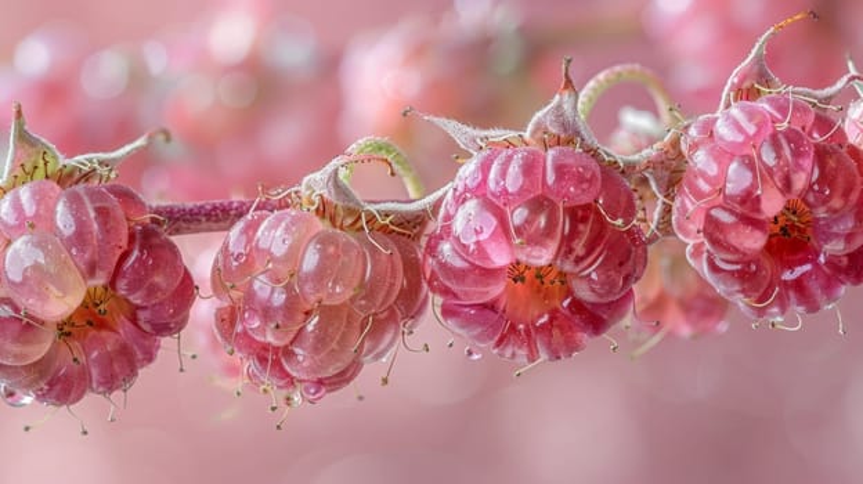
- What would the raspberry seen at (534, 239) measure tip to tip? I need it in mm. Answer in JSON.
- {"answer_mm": 25}
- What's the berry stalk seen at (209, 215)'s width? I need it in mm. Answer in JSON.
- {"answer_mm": 3}
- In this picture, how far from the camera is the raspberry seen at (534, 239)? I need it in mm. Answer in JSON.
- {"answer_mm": 167}
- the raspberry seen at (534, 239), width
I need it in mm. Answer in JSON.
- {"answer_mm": 18}
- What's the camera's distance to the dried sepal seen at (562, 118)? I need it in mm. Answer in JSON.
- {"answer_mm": 172}
